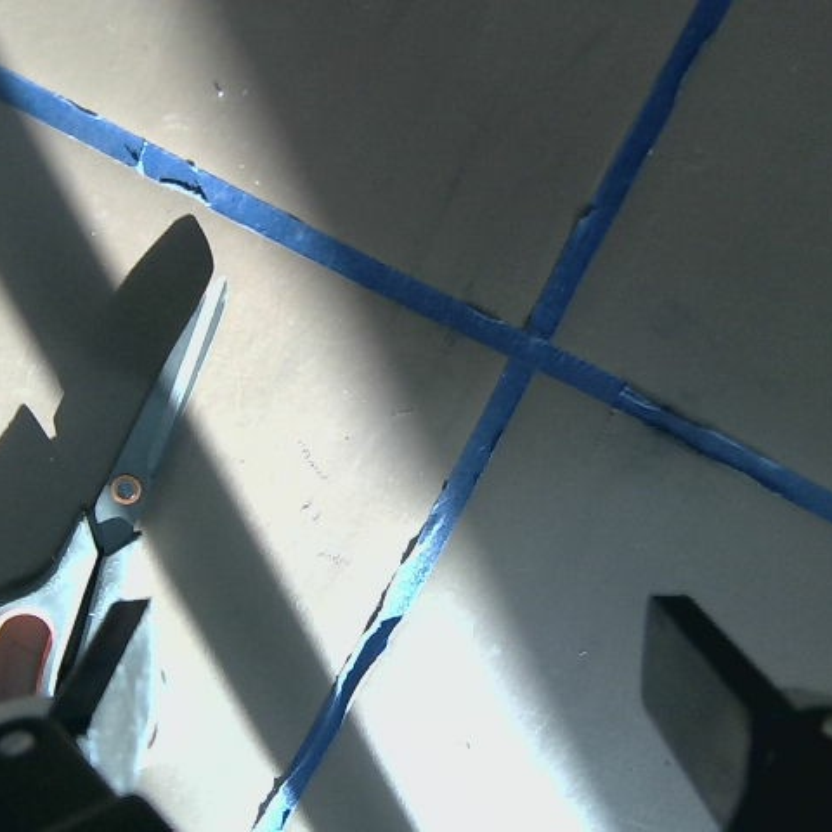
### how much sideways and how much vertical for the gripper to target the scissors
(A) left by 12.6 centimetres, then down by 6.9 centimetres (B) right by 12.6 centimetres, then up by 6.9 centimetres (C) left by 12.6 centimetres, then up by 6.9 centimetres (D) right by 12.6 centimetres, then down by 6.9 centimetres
(A) left by 12.6 centimetres, then down by 6.9 centimetres

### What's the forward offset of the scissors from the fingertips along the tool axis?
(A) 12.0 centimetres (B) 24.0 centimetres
(A) 12.0 centimetres

